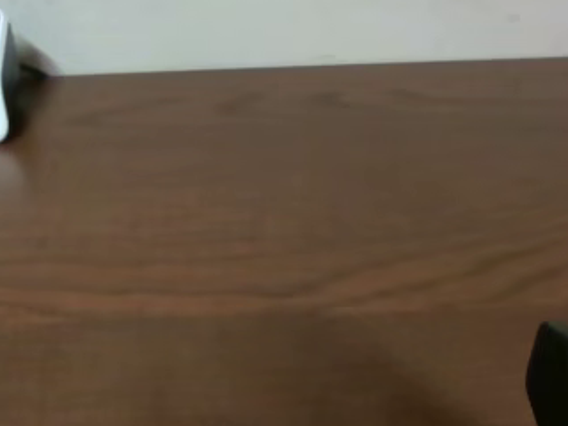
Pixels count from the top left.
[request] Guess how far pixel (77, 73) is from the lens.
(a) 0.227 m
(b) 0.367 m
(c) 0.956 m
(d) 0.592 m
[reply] d
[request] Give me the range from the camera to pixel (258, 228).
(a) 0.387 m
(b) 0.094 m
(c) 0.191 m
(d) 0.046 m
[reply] a
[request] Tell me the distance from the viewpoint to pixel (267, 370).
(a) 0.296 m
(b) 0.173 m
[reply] a
